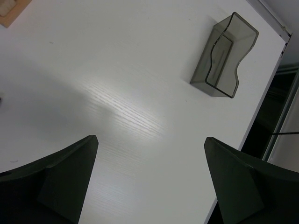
How far away is the dark translucent plastic tray located at (225, 56) from the hand's fingertips in mm? Return JSON.

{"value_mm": 387}

